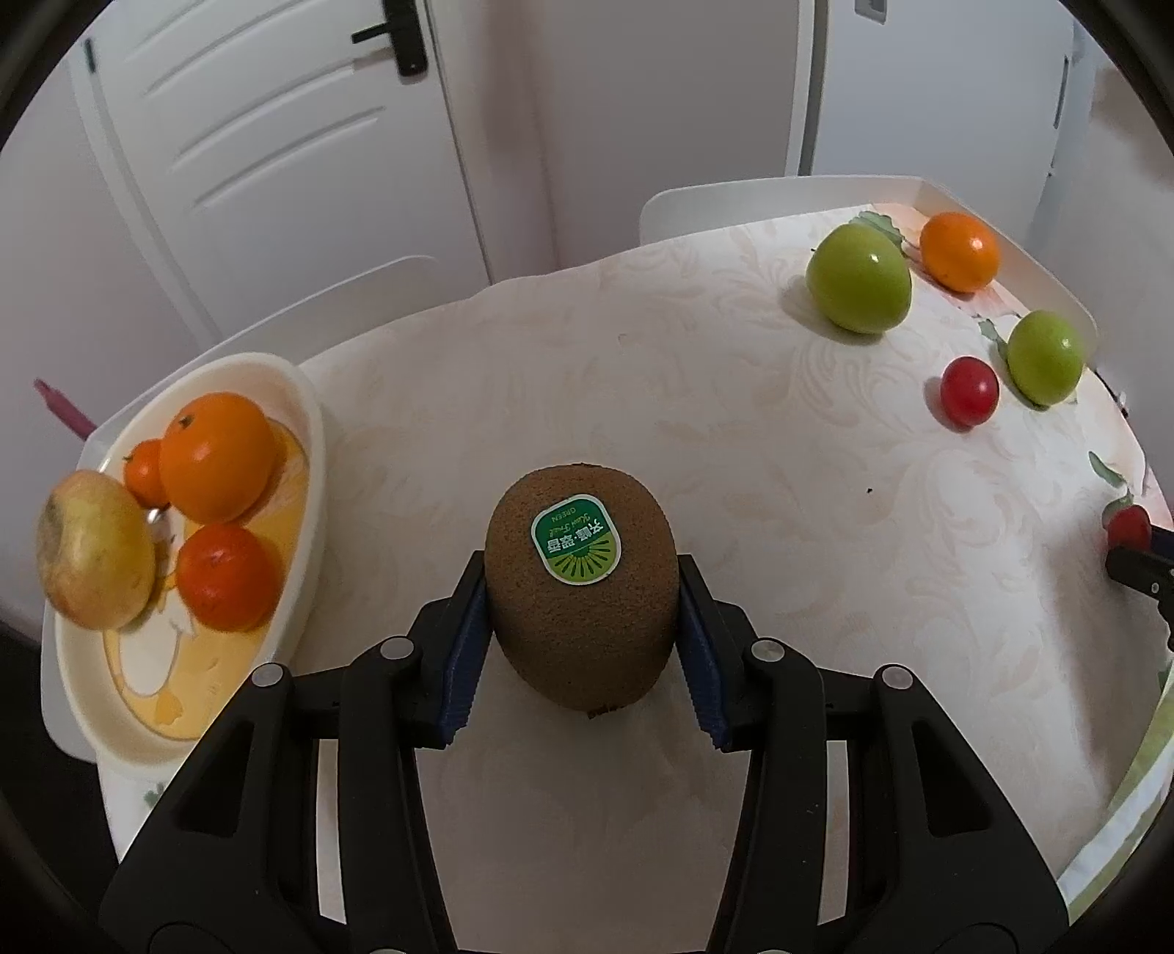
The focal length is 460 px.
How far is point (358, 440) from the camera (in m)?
0.173
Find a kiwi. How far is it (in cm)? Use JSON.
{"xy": [593, 643], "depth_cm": 8.7}
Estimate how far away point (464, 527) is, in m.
0.146
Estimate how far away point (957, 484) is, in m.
0.137
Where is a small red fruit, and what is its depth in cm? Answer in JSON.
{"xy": [968, 382], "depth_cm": 14.0}
